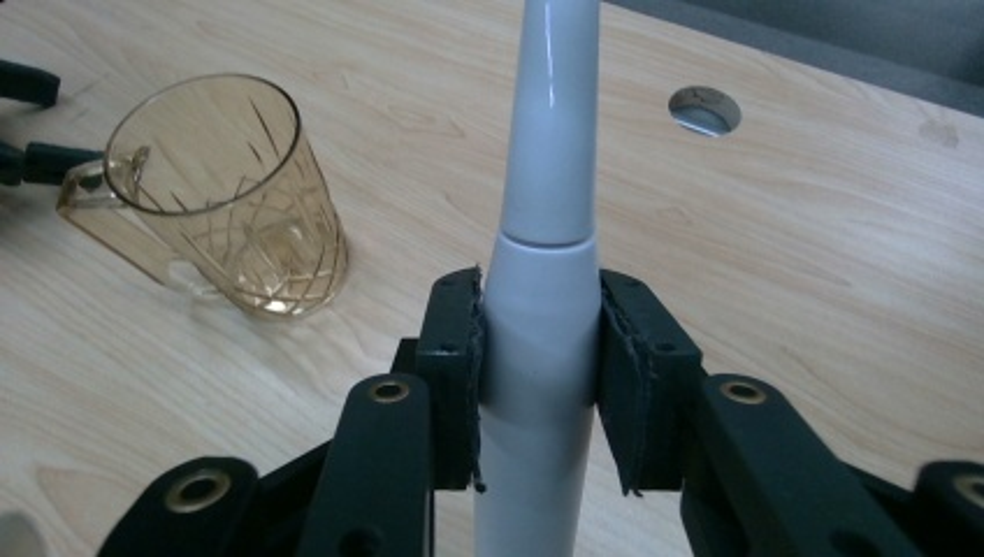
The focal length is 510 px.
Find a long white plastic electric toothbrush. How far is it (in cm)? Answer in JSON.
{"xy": [541, 300], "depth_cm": 8.4}
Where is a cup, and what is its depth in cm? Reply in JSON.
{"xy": [203, 191], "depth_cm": 24.8}
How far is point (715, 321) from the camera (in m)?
0.27
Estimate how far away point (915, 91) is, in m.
1.24
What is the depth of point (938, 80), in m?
1.26
